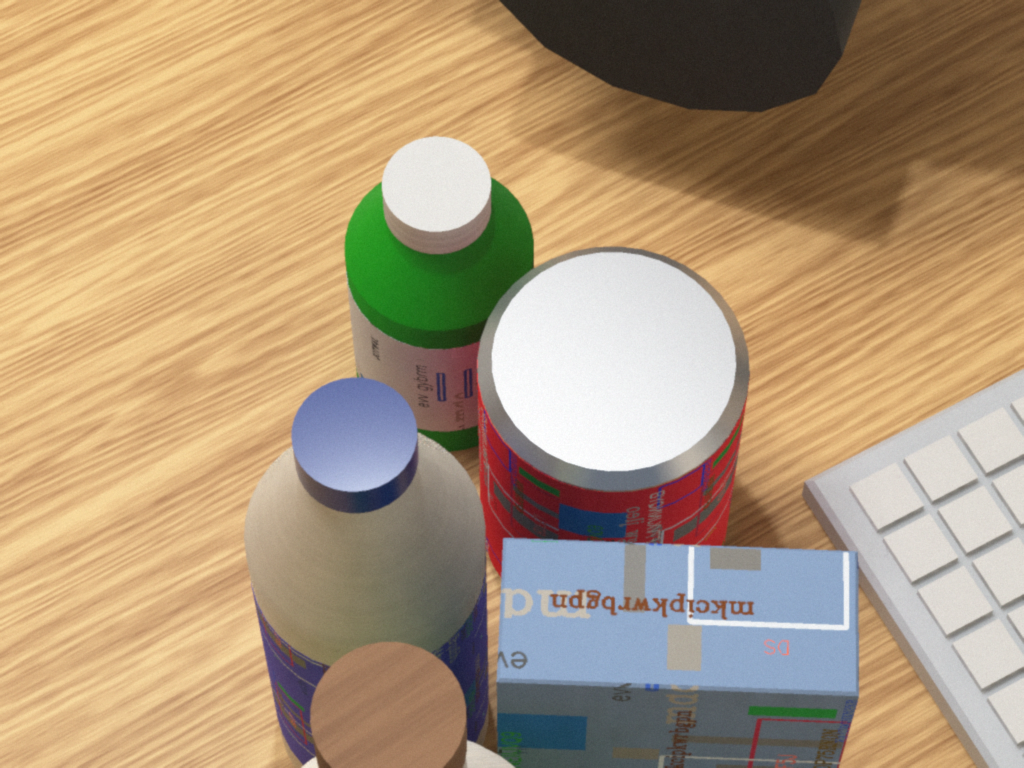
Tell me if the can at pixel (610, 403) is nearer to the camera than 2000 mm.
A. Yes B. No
A
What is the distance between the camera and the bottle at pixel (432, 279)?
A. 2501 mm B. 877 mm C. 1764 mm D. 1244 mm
B
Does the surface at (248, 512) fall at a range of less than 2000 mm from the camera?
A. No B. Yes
B
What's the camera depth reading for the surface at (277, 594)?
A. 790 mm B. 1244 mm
A
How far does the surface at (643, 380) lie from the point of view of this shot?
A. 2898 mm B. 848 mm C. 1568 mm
B
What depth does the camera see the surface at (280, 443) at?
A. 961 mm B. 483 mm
A
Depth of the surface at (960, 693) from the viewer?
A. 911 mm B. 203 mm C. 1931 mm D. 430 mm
A
